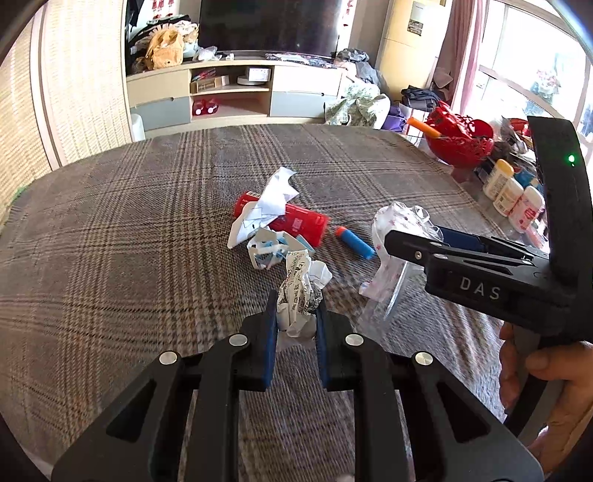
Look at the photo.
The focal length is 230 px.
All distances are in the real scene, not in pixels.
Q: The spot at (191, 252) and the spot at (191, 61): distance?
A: 1.454 m.
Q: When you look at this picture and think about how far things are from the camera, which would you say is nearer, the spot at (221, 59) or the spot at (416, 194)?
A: The spot at (416, 194).
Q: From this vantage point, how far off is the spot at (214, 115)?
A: 1.250 m.
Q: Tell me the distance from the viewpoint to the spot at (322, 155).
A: 0.364 m.
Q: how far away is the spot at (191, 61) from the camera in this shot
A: 0.968 m.
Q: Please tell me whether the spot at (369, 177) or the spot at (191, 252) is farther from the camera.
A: The spot at (369, 177).
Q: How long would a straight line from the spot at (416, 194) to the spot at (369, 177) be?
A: 0.082 m.
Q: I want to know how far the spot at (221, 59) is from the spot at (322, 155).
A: 1.278 m.
